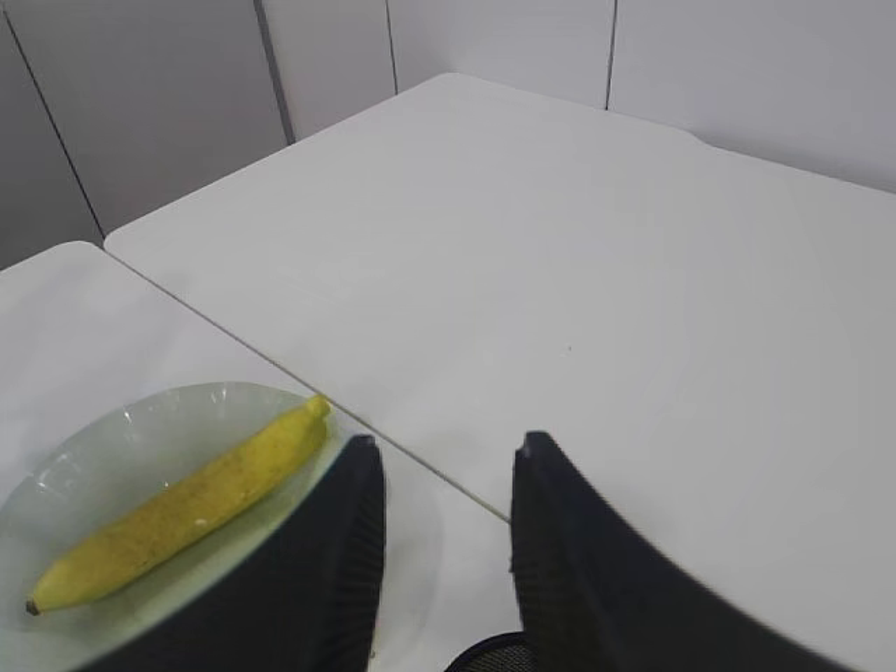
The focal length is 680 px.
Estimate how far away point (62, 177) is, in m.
1.318
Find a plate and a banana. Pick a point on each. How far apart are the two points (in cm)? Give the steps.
Plate: pixel (84, 464), depth ≈ 45.2 cm
Banana: pixel (184, 511), depth ≈ 42.8 cm
Offset in the image plane ≈ 7.8 cm
Depth offset = 45.2 - 42.8 = 2.4 cm
Distance = √(offset in the image plane² + depth offset²) = √(7.8² + 2.4²) = 8.2 cm
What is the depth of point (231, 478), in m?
0.439
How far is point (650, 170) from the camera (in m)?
0.811
